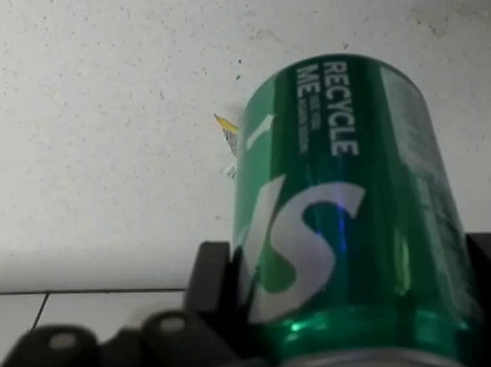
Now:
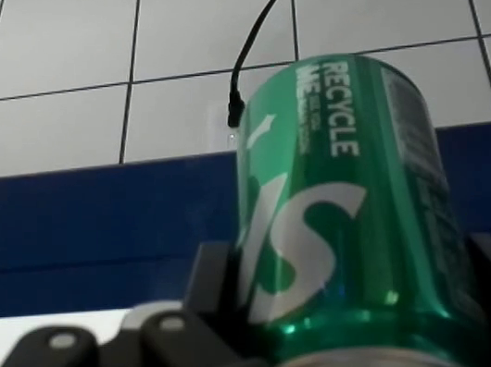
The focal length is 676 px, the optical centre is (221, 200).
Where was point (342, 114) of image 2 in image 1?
moved
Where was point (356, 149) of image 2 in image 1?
moved
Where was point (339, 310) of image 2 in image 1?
moved
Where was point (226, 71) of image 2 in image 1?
out of view
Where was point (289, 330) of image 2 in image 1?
moved
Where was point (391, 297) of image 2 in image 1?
moved
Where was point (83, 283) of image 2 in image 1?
out of view
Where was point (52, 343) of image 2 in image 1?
on the gripper
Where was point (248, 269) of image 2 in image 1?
on the gripper
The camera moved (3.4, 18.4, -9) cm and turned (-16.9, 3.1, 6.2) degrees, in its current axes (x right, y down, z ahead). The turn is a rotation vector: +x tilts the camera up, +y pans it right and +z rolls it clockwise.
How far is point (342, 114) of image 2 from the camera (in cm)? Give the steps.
Same point in image 1: it moved, so can't triangulate
Depth by eye ~ 16.7 cm
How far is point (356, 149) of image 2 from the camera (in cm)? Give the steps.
Same point in image 1: it moved, so can't triangulate
Depth by eye ~ 15.7 cm
